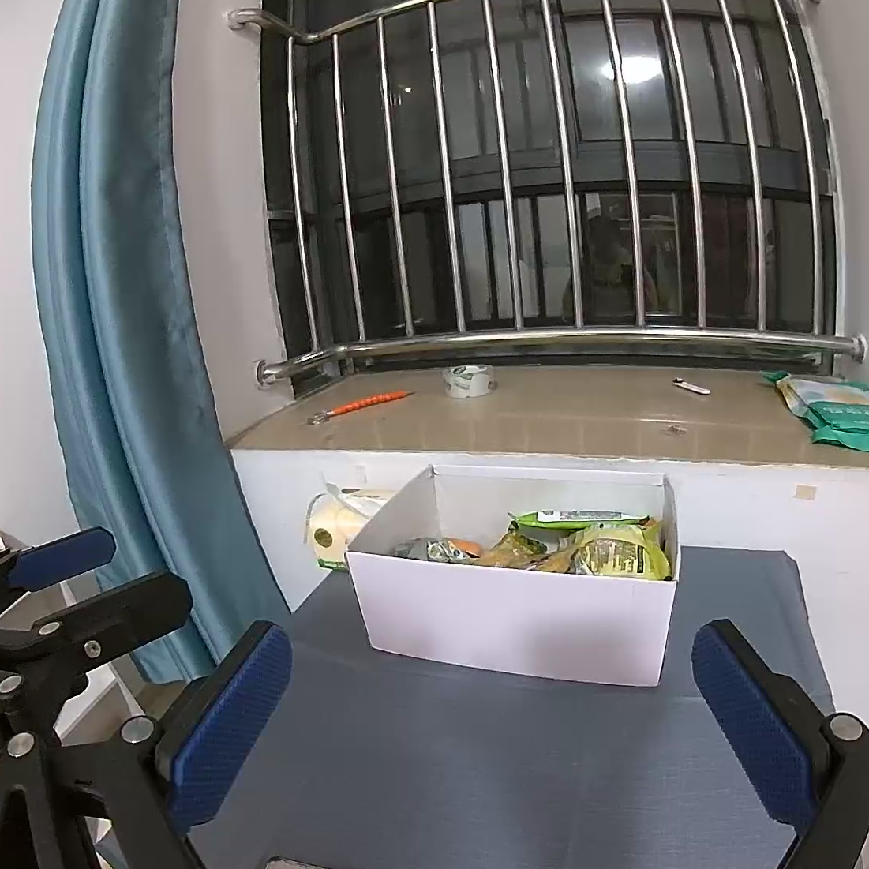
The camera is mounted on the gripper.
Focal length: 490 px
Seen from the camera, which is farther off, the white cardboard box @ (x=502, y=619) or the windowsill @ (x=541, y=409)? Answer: The windowsill is farther.
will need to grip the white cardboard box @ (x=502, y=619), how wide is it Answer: It's about 28.6 centimeters across.
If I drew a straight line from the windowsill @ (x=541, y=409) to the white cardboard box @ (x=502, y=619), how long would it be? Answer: I get 44.7 centimeters.
